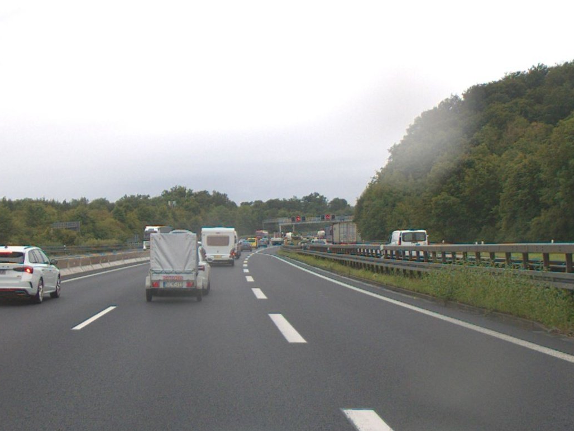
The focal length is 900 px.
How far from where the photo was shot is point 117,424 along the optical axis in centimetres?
766

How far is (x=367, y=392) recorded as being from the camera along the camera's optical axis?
954 centimetres

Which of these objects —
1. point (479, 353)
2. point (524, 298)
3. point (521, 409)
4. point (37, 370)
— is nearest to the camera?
point (521, 409)

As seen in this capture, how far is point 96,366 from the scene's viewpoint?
1129 cm

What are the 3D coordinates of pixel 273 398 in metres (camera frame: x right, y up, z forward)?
(-0.13, -1.76, 9.05)

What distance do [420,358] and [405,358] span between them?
246 millimetres

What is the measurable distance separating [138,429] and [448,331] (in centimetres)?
1011

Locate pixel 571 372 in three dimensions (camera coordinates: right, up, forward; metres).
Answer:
(3.49, -1.84, 11.32)

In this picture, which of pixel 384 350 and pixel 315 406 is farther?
pixel 384 350

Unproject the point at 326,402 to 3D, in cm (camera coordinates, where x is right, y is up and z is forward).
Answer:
(39, -175, 888)

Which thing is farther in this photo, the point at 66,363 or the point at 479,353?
the point at 479,353

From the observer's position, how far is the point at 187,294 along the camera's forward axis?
23767mm

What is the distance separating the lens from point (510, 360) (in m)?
12.4

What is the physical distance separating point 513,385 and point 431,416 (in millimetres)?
2353

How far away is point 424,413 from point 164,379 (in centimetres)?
320

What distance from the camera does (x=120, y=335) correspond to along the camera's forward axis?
1509 centimetres

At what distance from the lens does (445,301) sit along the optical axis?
25.1m

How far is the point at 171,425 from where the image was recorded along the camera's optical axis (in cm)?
766

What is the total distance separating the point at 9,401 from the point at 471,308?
15824mm

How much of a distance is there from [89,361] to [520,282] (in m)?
11.6

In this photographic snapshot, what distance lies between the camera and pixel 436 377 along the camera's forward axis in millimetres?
10721

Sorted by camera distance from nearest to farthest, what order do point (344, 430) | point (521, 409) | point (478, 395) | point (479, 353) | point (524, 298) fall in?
1. point (344, 430)
2. point (521, 409)
3. point (478, 395)
4. point (479, 353)
5. point (524, 298)
